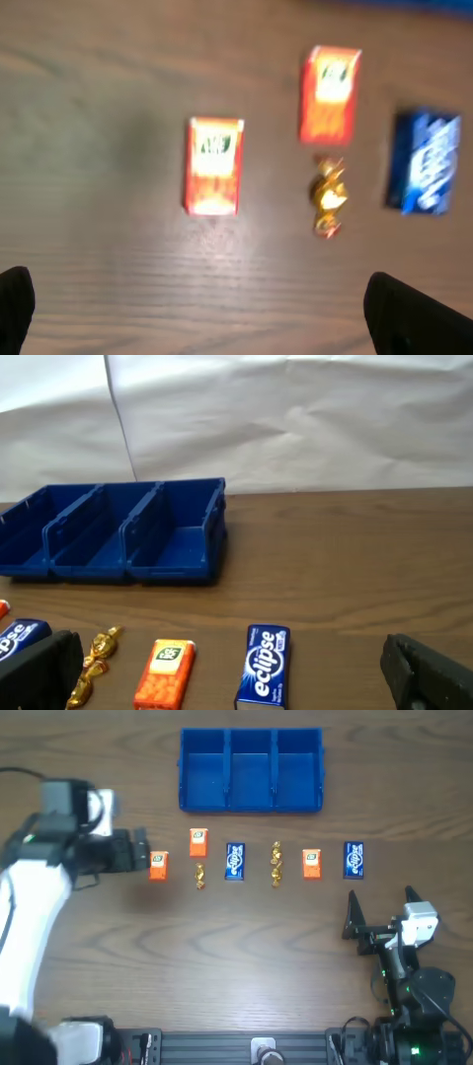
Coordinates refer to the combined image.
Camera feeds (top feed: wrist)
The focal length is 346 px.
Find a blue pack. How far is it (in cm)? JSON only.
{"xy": [425, 163], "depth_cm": 24.1}
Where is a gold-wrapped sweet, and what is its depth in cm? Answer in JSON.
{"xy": [330, 193], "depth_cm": 25.0}
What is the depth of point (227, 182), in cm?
23.1
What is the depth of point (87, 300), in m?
0.234
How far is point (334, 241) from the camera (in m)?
0.259
